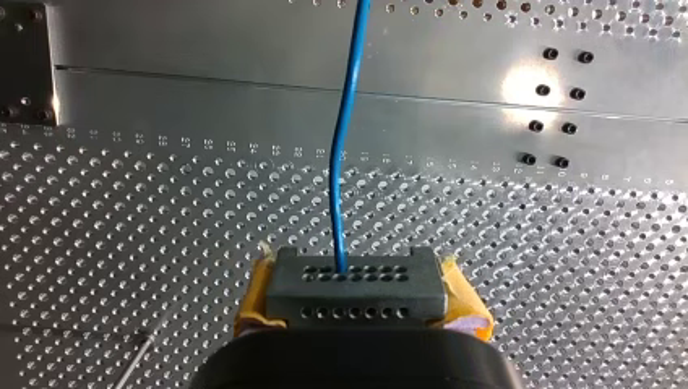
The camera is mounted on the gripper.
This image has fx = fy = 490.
Given the spot at pixel (526, 17) and the spot at pixel (498, 243), the farther one from the lens is the spot at pixel (498, 243).
Measured in 3D, the distance from the spot at pixel (498, 243) to the spot at pixel (526, 17) is 202 millimetres.
Seen from the camera, the spot at pixel (401, 170) lies at a depth of 443 millimetres.
Along the camera's viewing axis, the spot at pixel (625, 352) is 505 millimetres out.
The distance of the spot at pixel (435, 208) from the spot at pixel (416, 140) is about 67 millimetres.
The image puts the spot at pixel (640, 324) at a depth of 495 millimetres.
